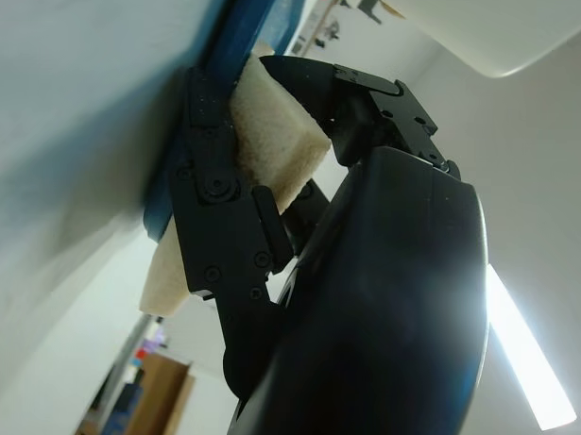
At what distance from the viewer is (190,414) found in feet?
9.43

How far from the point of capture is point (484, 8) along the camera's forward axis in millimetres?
177

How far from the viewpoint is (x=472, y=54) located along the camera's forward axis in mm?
207

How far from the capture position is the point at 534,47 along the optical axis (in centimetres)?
18.3

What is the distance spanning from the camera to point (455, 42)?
20.4cm

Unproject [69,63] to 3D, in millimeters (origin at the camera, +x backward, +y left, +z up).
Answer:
(-52, 43, 30)

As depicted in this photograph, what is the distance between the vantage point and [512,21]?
0.18 m

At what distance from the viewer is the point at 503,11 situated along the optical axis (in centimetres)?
17.5

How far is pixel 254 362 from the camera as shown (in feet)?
0.22

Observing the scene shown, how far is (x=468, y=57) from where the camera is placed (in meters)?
0.21
